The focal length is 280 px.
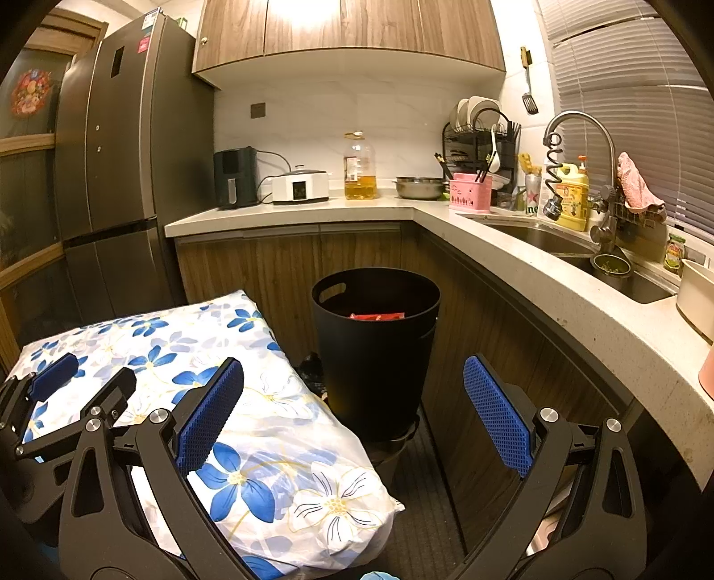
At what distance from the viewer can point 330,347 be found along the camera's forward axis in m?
0.42

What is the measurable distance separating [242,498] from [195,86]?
1550 mm

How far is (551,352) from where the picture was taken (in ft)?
0.98

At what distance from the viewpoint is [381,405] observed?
44.5 cm

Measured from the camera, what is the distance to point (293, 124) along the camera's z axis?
127.8 cm

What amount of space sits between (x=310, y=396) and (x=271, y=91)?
1.54 m

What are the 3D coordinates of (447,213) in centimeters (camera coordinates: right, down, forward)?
(28.6, -21.3, 77.6)

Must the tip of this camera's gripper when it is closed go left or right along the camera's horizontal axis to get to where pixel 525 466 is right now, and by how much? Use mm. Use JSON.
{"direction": "right", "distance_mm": 49}

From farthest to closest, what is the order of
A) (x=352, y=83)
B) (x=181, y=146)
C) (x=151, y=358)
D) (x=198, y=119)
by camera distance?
(x=352, y=83), (x=198, y=119), (x=181, y=146), (x=151, y=358)

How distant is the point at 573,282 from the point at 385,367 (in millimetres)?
298

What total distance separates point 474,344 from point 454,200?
576mm

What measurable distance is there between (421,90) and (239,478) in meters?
1.73

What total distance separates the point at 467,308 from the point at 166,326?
26.50 inches

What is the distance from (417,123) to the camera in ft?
4.31

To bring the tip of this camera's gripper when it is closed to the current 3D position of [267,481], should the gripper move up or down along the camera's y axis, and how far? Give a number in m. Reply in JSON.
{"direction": "down", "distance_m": 0.163}

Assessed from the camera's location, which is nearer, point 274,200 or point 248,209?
point 248,209

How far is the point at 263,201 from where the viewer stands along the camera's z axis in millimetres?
1351

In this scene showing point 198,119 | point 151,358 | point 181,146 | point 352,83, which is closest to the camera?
point 151,358

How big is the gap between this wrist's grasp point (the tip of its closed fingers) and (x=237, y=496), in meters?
0.22

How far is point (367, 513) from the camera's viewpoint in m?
0.19

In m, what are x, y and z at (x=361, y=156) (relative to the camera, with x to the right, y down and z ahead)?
(0.036, -0.596, 1.178)

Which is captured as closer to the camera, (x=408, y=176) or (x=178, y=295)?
(x=178, y=295)

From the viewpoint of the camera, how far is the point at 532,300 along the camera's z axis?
31.2cm

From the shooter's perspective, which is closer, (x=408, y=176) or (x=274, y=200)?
(x=274, y=200)

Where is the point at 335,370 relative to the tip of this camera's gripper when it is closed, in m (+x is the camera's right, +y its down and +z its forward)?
(-0.032, 0.112, 0.316)

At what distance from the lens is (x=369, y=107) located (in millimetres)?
1268

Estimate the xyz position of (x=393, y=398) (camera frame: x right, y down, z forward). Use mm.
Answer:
(70, 201, 444)
